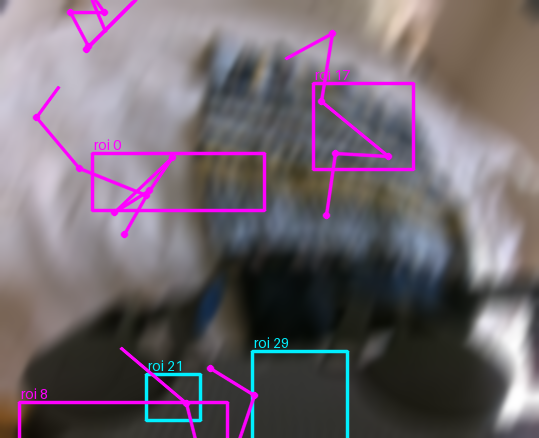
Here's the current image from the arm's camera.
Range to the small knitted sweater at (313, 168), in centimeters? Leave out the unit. 24.4
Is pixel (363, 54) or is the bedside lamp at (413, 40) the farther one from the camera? bedside lamp at (413, 40)
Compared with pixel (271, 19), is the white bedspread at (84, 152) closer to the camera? yes
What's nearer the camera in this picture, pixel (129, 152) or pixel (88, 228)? pixel (88, 228)
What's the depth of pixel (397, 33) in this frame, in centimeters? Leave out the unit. 134.7
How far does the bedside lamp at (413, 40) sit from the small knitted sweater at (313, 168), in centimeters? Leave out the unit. 210.0
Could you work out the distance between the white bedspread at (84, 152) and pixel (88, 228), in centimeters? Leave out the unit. 8.5
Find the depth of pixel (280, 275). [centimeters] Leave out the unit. 17.3
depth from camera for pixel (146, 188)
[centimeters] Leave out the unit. 18.2
